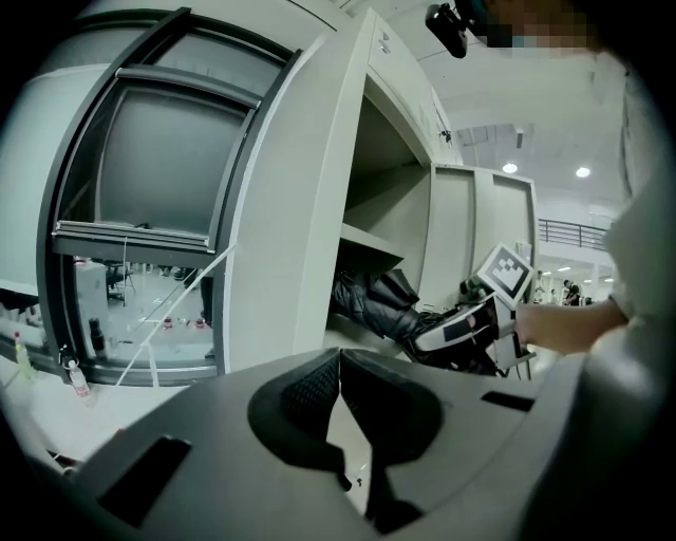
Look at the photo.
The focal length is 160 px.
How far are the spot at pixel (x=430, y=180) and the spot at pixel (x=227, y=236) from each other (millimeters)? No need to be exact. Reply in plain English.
They're about 757 mm apart.
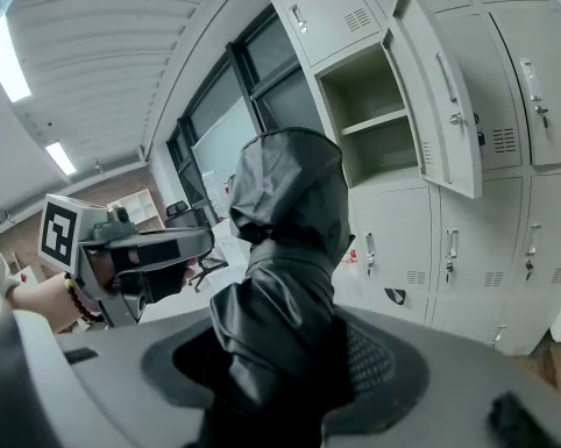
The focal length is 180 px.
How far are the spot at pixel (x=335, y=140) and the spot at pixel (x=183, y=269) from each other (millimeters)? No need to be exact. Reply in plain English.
They're about 583 mm apart.
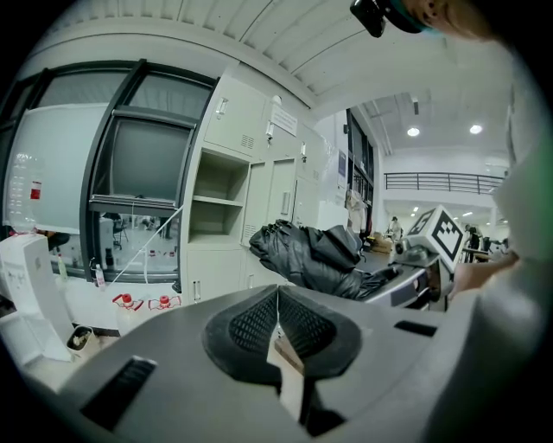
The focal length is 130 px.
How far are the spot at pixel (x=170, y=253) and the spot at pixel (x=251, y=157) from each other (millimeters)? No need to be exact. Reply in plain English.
They're about 1335 mm apart.
